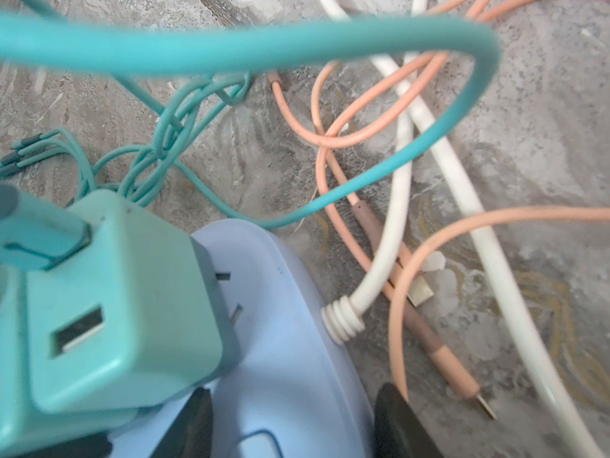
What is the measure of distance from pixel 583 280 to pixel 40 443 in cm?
14.6

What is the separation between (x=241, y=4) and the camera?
18.8 centimetres

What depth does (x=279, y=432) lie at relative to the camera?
9.0cm

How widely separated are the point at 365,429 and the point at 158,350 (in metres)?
0.06

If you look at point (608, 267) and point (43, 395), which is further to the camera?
point (608, 267)

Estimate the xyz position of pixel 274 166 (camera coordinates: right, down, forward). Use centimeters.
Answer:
(-1.5, -2.7, 15.1)

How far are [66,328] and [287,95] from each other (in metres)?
0.13

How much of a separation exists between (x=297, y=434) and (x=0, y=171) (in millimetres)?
262

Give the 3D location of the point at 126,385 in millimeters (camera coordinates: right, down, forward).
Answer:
(-34, 28, 63)

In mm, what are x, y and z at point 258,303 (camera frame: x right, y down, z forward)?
(-15, 21, 103)

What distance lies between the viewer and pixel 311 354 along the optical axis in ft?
0.31

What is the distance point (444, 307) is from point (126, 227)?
9.7 centimetres

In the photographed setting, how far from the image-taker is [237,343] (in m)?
0.10

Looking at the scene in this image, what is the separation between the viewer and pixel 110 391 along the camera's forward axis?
6.3cm

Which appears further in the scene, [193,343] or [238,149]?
[238,149]

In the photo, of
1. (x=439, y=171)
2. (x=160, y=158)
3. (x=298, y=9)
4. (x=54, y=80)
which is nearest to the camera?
(x=439, y=171)

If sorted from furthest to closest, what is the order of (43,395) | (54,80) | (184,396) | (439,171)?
(54,80), (439,171), (184,396), (43,395)

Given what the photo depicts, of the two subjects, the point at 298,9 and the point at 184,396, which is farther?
the point at 298,9

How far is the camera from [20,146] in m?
0.22

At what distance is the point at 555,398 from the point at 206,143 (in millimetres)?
163

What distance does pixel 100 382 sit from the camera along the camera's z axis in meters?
0.06

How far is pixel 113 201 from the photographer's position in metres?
0.07

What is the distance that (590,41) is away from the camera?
12.0 cm
